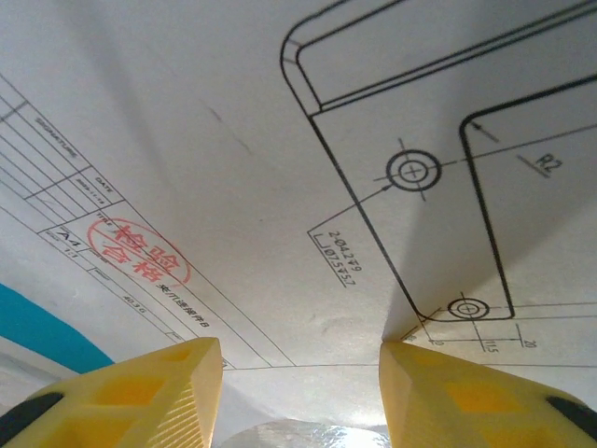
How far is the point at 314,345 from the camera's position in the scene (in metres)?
0.098

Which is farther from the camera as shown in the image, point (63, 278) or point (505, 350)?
point (63, 278)

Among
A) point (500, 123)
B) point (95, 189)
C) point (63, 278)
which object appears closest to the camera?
point (500, 123)

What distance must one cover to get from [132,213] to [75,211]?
0.015 metres

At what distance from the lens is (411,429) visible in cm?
7.1

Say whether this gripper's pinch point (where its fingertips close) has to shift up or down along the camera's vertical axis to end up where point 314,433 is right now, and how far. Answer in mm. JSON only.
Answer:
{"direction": "down", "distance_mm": 53}

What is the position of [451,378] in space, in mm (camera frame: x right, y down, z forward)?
(30, 30, 71)

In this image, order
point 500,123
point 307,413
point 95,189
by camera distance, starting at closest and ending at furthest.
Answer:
1. point 500,123
2. point 95,189
3. point 307,413

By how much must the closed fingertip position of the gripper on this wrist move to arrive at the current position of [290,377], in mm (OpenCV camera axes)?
(-3, 15, 22)

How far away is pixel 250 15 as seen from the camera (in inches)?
1.82

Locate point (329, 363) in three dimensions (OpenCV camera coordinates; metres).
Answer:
(0.009, 0.039, 0.103)

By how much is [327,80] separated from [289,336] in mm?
69

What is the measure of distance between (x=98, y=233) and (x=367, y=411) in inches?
3.84

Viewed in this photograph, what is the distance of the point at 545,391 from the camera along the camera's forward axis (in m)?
0.065

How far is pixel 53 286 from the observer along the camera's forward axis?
0.359 feet

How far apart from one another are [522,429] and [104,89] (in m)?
0.086

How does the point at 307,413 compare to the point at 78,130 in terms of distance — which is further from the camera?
the point at 307,413

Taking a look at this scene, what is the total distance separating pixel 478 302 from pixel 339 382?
5.4 cm

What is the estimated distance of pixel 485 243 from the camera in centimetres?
6.2

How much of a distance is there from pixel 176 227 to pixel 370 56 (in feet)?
0.166

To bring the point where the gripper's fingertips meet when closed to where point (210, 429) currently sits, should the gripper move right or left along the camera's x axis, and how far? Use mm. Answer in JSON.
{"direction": "left", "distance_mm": 21}

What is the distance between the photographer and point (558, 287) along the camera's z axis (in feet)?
0.215

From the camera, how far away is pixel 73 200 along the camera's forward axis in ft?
0.256

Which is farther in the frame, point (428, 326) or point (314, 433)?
point (314, 433)

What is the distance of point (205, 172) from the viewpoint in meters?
0.064

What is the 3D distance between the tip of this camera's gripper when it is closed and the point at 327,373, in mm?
19

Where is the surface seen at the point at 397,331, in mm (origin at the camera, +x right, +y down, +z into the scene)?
(23, 25, 84)
